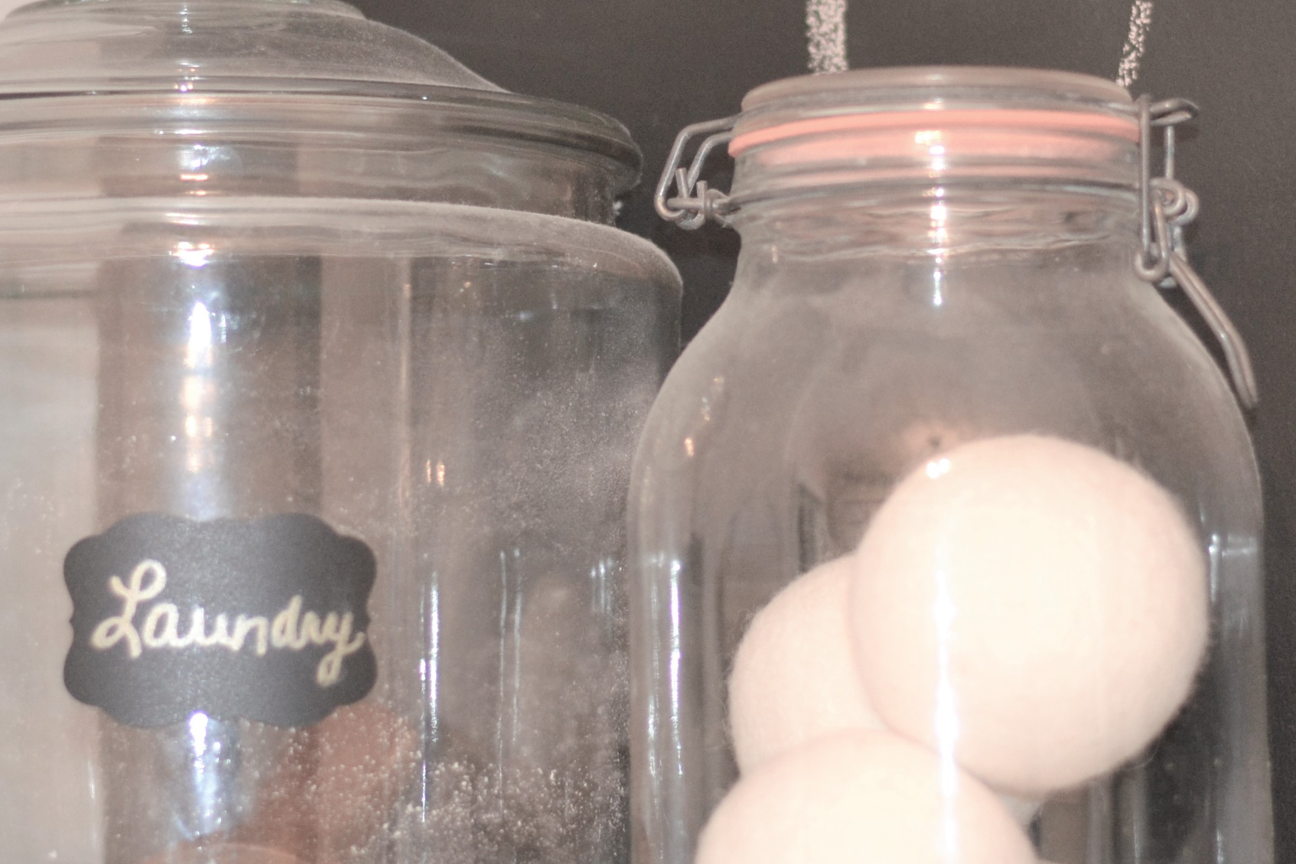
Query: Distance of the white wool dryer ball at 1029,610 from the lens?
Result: 22.0 inches.
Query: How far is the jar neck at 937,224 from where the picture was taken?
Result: 24.5 inches.
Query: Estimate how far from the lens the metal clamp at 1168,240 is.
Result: 25.1 inches.
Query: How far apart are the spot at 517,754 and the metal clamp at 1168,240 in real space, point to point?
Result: 7.1 inches.
